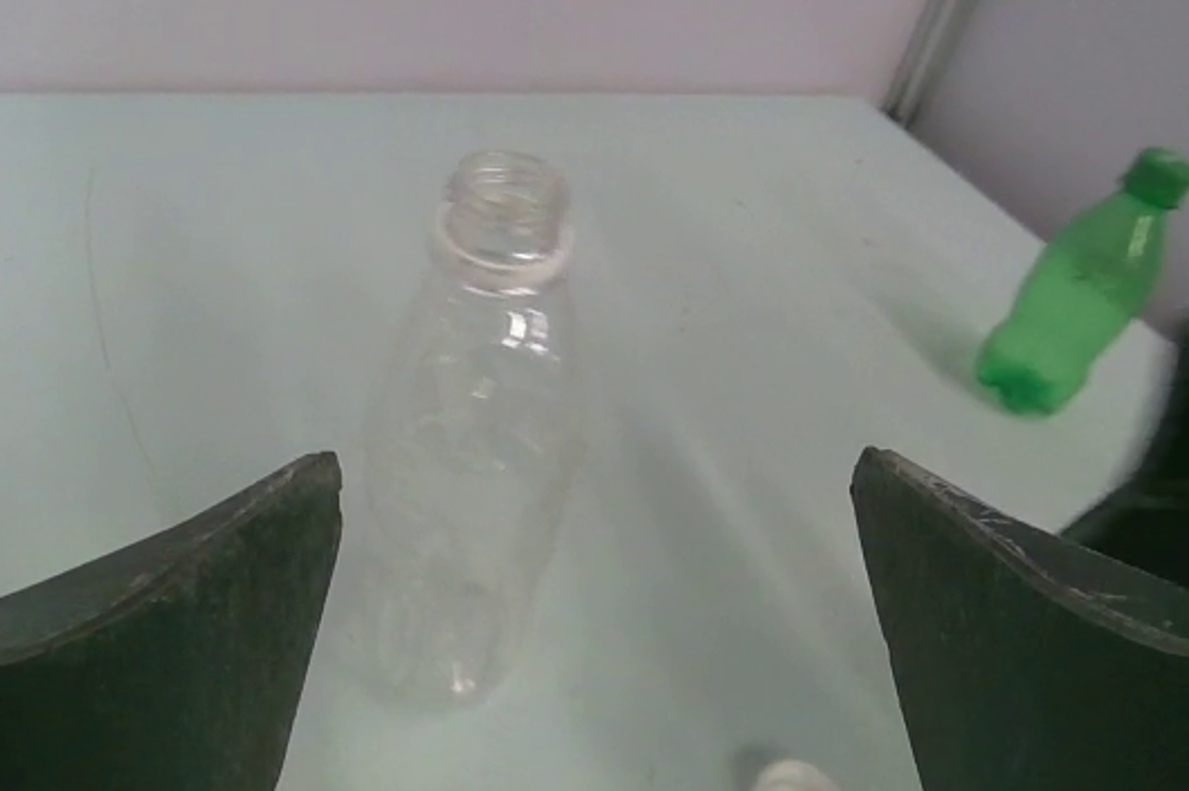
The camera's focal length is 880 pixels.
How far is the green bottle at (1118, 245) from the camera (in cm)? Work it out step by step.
Real size ≈ 16.0 cm
Edge pixels: (1000, 399), (1184, 160)
Size in the image = √((1184 − 1000)² + (399 − 160)²) = 302 px
Distance = focal length × real size ÷ size in the image = 880 × 16.0 ÷ 302 = 46.6 cm
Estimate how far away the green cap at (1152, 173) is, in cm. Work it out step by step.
Real size ≈ 2.9 cm
Edge pixels: (1133, 160), (1184, 194)
Size in the image = √((1184 − 1133)² + (194 − 160)²) = 61 px
Distance = focal length × real size ÷ size in the image = 880 × 2.9 ÷ 61 = 41.8 cm
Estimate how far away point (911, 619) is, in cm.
12.7
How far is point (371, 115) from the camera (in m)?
0.631
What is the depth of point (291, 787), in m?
0.284
